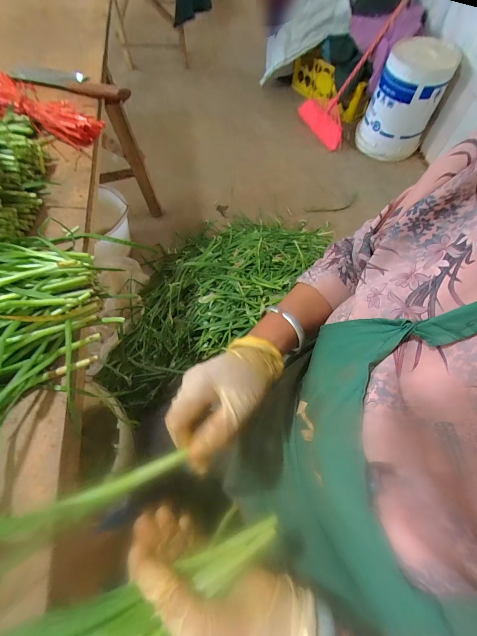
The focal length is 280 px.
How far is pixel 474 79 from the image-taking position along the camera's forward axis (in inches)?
46.01

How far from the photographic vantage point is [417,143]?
1408 millimetres

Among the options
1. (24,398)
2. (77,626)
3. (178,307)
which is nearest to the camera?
(77,626)

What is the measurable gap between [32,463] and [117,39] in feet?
8.269

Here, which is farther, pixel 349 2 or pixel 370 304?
pixel 349 2

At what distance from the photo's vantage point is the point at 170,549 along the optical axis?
24.5 cm

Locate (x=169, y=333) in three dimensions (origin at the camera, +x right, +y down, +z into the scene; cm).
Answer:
(-19.5, 4.2, 78.9)

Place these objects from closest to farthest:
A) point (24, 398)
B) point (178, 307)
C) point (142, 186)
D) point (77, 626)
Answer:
point (77, 626) < point (24, 398) < point (178, 307) < point (142, 186)

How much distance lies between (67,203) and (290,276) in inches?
20.14

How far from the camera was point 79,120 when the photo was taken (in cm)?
47.0

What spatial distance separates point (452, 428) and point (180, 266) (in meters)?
0.943

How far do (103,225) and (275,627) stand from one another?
1249 mm

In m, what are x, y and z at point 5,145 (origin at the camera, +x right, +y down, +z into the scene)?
(-0.328, -0.243, 0.393)

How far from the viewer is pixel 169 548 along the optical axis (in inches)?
9.64

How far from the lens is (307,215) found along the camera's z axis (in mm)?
1375

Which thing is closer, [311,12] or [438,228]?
[438,228]

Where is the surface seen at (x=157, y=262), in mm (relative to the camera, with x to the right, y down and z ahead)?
(-336, -230, 1156)

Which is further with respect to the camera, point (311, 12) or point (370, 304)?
point (311, 12)

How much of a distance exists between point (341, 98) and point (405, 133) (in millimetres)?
387

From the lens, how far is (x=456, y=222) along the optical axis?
0.199 m

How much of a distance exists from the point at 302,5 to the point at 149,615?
206.8 cm

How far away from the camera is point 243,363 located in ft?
0.894

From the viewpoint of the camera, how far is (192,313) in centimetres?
75.6
